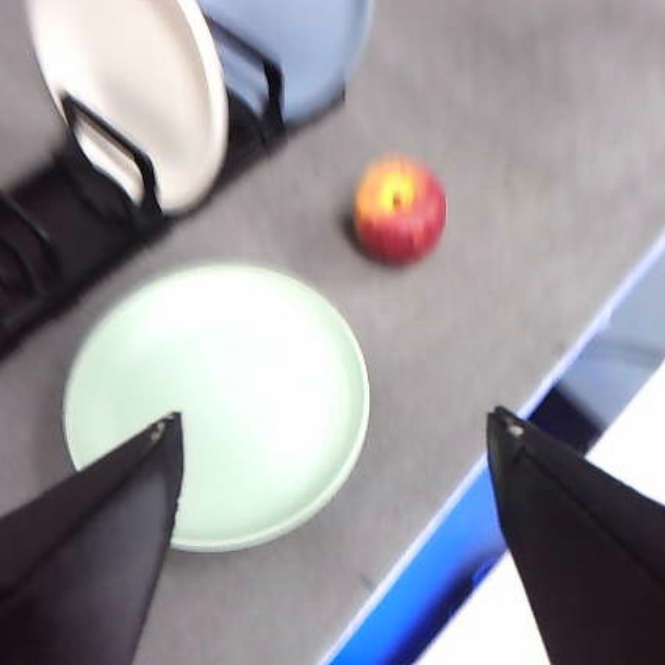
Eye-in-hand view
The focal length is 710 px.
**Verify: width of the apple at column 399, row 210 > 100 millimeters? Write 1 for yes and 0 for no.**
0

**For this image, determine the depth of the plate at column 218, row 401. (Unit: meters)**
0.497 meters.

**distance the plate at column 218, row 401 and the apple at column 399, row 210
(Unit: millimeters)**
191 millimeters.

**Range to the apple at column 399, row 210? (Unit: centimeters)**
52.6 centimeters.

